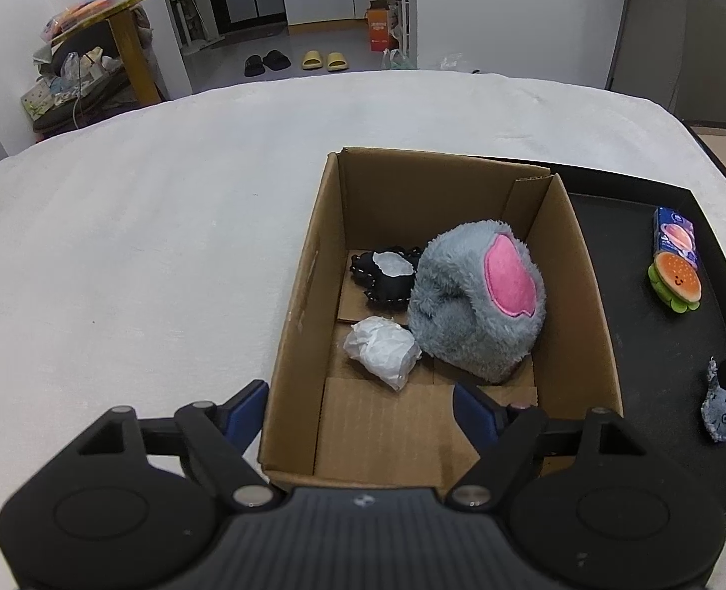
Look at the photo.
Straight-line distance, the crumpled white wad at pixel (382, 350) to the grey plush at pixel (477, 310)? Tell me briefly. About 2.1 inches.
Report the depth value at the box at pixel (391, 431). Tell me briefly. 7.8 inches or so.
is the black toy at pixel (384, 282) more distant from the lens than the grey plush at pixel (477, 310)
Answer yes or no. yes
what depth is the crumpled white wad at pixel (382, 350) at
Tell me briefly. Somewhere near 7.7 inches.
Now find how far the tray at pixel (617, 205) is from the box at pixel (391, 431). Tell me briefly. Around 12.0 inches.
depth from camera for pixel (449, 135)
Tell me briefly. Pixel (449, 135) sits about 15.5 inches away.
